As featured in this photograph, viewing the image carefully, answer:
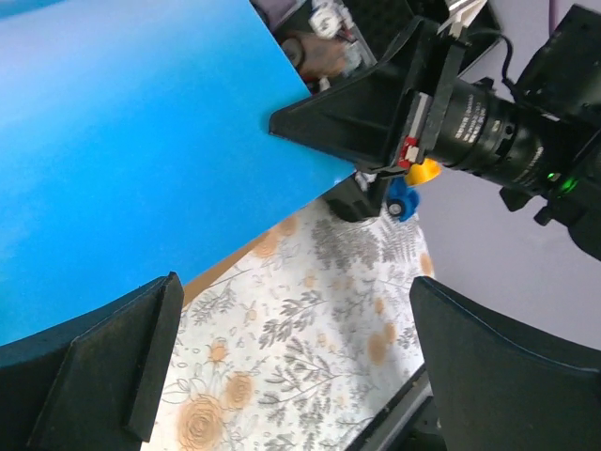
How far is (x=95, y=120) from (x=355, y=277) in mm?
341

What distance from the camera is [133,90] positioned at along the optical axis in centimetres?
25.9

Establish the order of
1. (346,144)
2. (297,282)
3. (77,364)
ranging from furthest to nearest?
(297,282)
(346,144)
(77,364)

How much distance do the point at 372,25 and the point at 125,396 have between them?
0.57 meters

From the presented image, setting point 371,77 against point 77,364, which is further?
point 371,77

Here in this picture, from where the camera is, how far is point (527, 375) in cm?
7.2

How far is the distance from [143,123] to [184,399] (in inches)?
7.74

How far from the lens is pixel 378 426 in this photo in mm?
464

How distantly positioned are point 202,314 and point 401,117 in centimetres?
21.0

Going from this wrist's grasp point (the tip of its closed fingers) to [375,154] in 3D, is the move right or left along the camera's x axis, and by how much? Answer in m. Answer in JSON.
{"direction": "right", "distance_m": 0.050}

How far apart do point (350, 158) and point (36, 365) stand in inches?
8.92

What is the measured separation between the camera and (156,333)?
4.74 inches

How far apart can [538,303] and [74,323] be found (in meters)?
0.73

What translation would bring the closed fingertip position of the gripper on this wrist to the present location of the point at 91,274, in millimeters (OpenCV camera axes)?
(-123, 9, 90)

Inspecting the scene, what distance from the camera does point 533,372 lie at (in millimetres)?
70

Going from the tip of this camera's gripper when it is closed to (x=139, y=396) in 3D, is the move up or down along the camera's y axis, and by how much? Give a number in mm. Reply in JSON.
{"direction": "down", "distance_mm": 26}

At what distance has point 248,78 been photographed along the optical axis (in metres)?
0.27

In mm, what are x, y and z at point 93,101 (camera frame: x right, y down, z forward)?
(-130, -78, 253)

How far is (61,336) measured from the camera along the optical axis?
8.6 centimetres

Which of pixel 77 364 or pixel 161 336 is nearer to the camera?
pixel 77 364

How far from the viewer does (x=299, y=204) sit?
27.7 cm

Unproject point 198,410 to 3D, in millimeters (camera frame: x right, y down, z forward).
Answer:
(-77, 138, 300)

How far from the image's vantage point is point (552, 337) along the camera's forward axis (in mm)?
87

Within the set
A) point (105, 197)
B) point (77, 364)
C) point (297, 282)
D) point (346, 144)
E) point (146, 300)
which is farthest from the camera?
point (297, 282)

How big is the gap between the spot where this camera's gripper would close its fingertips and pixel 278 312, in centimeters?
24.5

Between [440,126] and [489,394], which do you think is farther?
[440,126]

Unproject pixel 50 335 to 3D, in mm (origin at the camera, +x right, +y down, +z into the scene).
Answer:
(-55, 24, 87)
